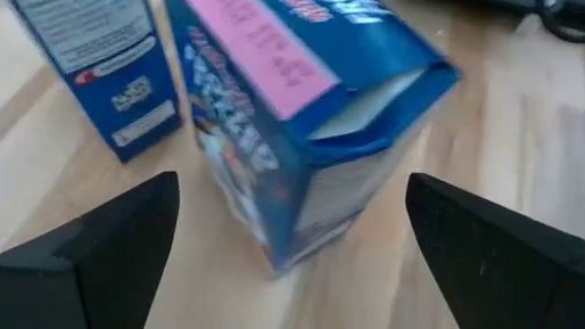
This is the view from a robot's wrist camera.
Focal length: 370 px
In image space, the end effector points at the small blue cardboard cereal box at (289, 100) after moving up.
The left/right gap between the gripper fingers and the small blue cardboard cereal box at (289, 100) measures 0.5 cm left.
